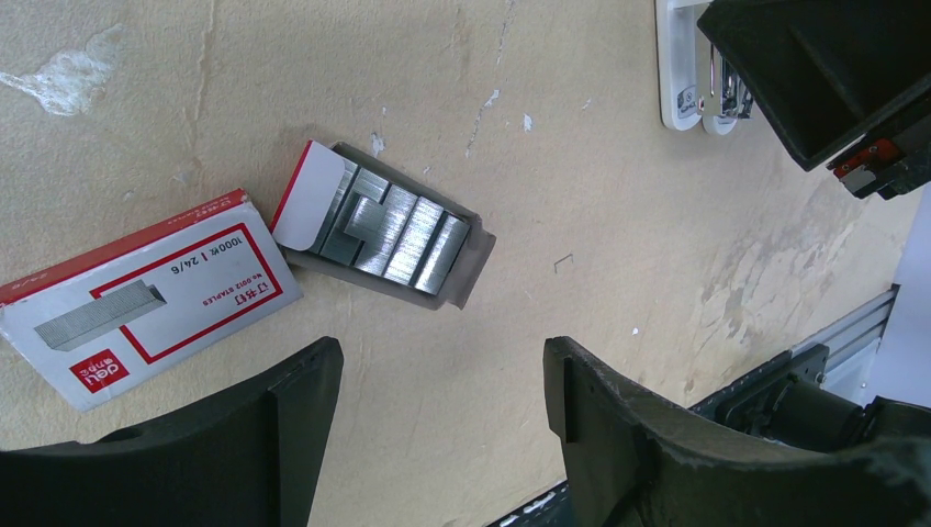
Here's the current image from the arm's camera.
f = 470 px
(1) Looking at the image, is the box at (111, 315) situated on the gripper's left or right?
Solution: left
